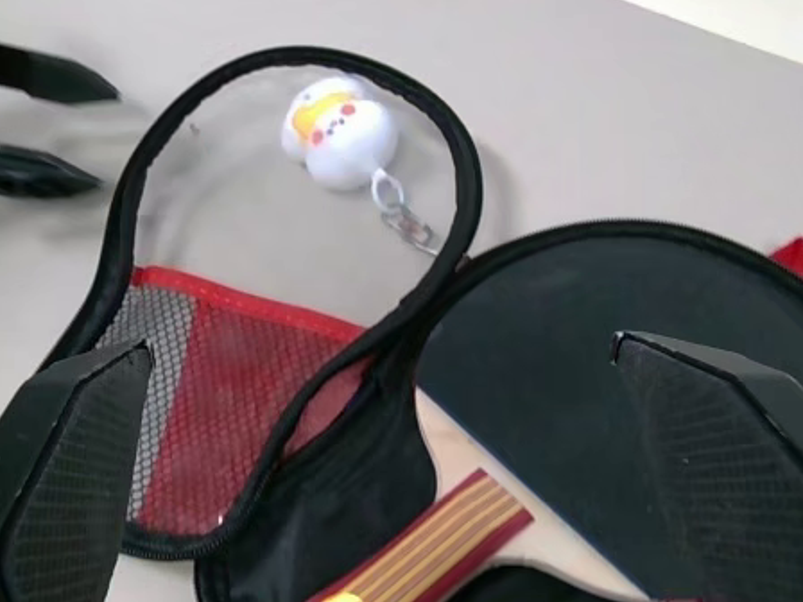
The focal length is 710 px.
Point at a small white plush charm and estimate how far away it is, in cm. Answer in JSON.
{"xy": [341, 131], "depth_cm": 36.0}
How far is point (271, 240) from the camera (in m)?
0.357
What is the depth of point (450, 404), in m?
0.280
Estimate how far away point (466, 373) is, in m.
0.287
